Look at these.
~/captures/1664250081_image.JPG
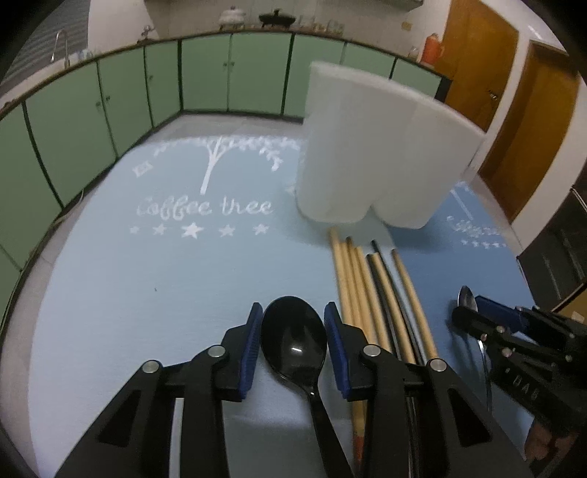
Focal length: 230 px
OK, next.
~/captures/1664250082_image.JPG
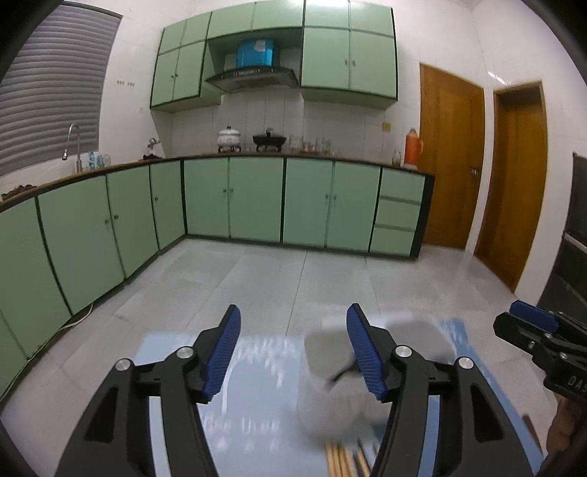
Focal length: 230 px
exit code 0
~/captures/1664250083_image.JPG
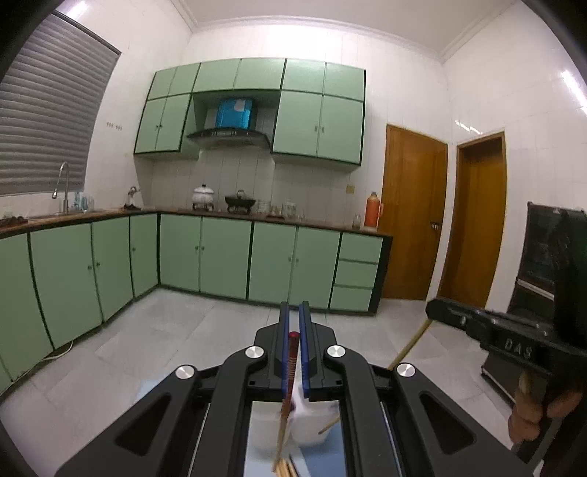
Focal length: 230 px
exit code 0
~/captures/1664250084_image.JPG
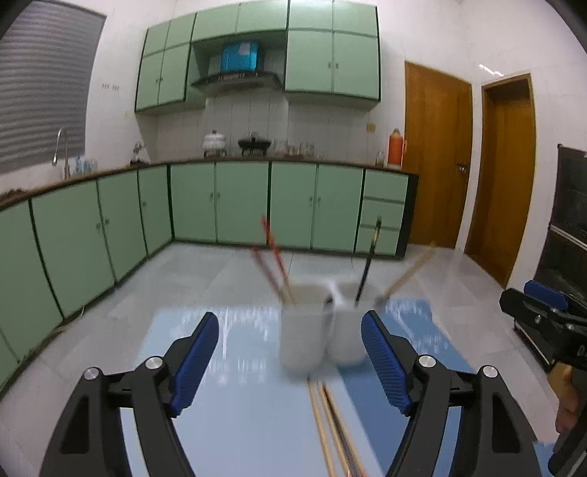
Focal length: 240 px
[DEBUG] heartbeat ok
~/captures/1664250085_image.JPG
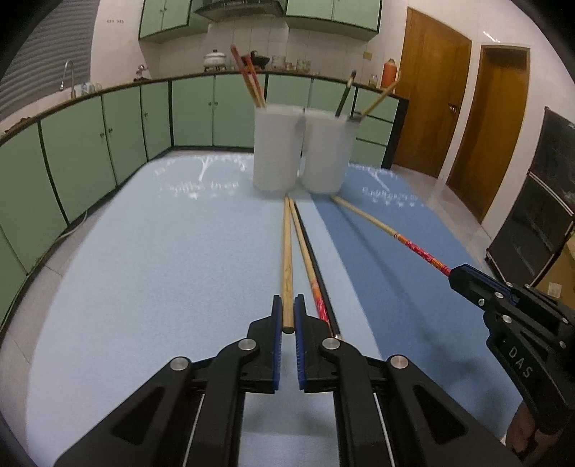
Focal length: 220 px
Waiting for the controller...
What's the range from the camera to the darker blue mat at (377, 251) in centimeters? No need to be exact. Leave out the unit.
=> 25
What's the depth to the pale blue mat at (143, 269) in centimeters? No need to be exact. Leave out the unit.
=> 19
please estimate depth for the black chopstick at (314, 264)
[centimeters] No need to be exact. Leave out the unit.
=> 22
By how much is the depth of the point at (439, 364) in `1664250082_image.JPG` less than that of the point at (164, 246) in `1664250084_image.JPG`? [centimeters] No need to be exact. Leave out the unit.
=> 196
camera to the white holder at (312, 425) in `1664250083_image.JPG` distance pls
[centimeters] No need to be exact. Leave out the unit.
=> 28
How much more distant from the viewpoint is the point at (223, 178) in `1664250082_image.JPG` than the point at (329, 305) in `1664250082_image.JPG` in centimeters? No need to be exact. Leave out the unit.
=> 50
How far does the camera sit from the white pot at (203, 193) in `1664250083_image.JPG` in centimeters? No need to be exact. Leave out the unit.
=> 202
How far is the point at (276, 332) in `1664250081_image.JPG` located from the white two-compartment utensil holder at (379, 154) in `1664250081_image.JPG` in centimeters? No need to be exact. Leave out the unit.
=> 13
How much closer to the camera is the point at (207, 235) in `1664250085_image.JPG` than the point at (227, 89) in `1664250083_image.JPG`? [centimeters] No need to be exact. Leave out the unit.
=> 146
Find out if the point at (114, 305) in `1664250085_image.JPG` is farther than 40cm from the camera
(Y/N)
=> N
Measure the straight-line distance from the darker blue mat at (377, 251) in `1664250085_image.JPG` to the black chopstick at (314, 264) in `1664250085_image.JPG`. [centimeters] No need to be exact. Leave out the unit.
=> 9
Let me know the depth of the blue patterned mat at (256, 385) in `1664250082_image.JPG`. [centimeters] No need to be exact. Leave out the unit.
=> 25
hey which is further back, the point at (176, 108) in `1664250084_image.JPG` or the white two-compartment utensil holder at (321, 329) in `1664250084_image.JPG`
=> point at (176, 108) in `1664250084_image.JPG`
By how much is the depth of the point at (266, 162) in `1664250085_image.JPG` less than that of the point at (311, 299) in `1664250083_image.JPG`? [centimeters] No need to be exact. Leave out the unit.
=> 167
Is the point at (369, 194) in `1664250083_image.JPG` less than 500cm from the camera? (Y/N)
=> Y
